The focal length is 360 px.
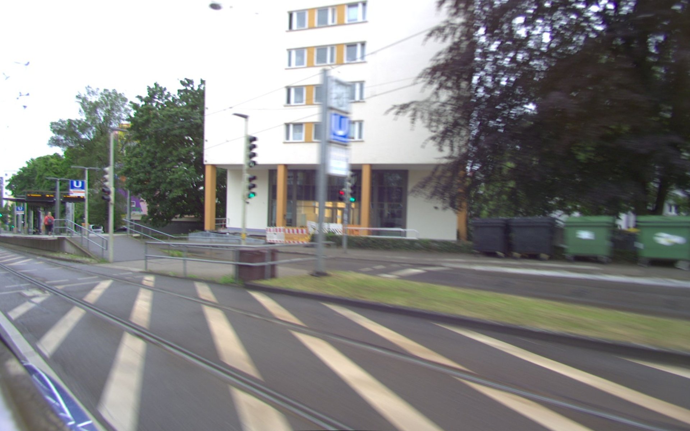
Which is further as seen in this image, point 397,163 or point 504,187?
point 397,163

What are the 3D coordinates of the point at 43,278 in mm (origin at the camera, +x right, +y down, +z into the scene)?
(-9222, 1947, 11160)

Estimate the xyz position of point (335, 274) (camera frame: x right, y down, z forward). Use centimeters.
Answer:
(-12, 159, 978)

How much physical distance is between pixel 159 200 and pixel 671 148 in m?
40.4

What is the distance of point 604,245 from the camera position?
418 inches

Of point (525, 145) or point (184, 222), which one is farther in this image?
point (184, 222)

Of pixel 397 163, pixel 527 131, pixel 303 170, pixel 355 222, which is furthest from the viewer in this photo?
pixel 355 222

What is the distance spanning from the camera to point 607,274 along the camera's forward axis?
30.7ft

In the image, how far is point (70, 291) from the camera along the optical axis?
856cm

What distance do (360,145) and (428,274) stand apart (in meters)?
15.9

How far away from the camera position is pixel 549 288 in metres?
8.24

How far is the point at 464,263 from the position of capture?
12.7 m

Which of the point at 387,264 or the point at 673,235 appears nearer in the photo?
the point at 673,235

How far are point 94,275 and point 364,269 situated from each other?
874cm

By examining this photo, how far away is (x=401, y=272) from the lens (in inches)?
432

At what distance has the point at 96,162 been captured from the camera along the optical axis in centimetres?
4285

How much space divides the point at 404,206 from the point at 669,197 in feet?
50.6

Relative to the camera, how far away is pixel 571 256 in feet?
36.6

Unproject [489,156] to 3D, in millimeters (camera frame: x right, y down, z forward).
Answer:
(5587, -2122, 13398)

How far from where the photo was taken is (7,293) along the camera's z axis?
8.52m

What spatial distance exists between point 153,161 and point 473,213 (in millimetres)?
33631

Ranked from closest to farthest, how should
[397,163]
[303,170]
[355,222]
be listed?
[397,163]
[303,170]
[355,222]

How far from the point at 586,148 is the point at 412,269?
7129mm
